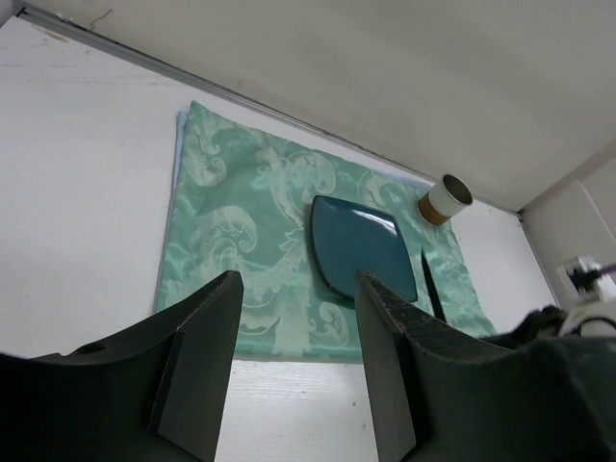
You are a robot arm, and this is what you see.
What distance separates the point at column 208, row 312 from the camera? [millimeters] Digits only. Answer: 102
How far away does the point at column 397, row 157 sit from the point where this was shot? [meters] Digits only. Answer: 0.846
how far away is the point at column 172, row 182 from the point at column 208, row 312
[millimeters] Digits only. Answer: 449
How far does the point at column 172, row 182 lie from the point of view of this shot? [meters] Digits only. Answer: 0.511
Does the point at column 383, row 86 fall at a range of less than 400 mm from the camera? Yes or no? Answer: no
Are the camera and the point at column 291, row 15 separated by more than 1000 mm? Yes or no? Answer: no
